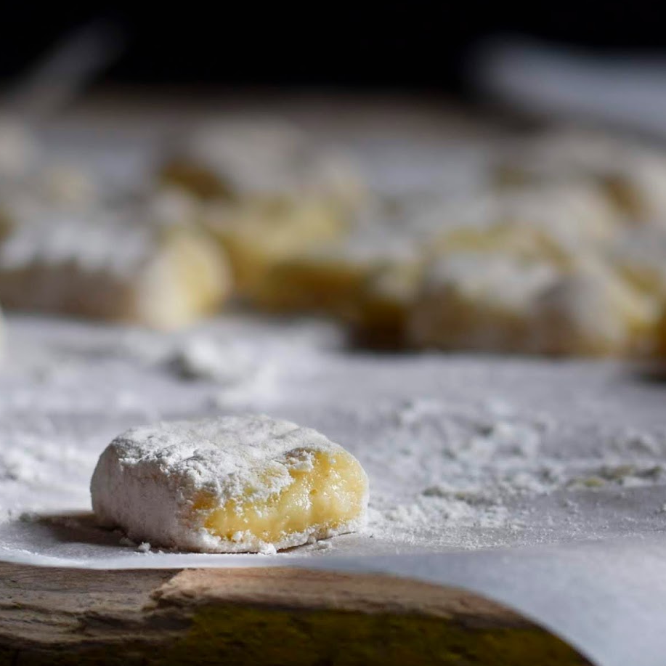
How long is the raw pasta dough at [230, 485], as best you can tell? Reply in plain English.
The real-world length of the raw pasta dough at [230, 485] comes to approximately 0.030 m.
